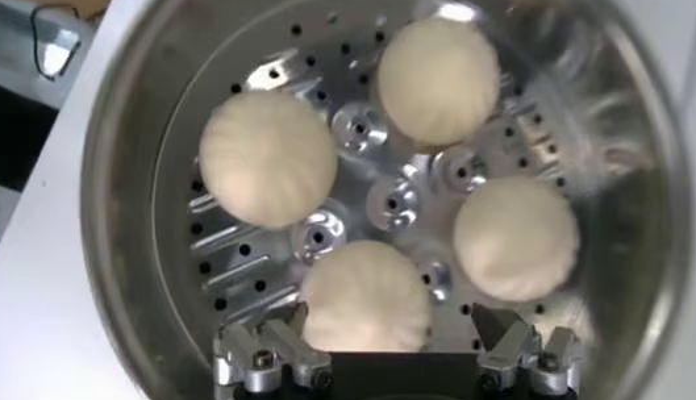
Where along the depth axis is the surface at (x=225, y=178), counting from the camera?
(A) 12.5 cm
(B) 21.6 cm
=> B
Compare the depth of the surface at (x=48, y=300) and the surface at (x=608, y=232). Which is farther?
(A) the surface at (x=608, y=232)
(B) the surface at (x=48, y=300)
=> B
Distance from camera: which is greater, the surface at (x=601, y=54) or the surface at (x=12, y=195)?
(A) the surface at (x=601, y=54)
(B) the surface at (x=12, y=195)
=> B
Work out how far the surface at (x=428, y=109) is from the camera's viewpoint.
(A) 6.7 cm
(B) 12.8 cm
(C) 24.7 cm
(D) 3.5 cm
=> C
